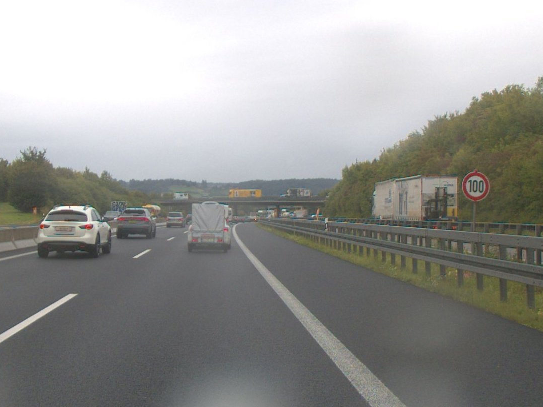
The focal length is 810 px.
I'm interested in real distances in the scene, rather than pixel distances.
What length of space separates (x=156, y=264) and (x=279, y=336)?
45.8 feet

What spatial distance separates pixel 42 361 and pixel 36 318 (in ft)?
10.8

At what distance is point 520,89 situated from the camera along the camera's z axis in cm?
7933

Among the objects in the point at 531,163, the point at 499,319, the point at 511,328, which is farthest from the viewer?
the point at 531,163

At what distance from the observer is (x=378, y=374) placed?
7.82m

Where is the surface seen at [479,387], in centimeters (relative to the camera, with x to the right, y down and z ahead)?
(186, 157, 739)

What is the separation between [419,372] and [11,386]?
3848mm

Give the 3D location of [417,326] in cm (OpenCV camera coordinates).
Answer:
(200, 161, 1127)

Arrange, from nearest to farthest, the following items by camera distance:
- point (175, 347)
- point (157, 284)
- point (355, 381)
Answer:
point (355, 381) → point (175, 347) → point (157, 284)

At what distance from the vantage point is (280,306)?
13260 mm

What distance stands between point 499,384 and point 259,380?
2176 mm

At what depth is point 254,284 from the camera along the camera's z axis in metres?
17.3

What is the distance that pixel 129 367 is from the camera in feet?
26.1

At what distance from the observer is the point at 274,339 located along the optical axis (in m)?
9.87

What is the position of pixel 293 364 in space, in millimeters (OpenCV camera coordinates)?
(216, 1567, 8285)

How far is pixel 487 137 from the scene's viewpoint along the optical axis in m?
75.5

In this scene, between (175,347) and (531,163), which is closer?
(175,347)

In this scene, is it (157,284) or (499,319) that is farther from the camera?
(157,284)

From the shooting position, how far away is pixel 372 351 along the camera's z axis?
917 cm

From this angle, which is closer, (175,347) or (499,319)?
(175,347)

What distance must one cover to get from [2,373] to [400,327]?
569 cm

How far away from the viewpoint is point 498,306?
13.7 metres

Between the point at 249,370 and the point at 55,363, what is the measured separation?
200 cm
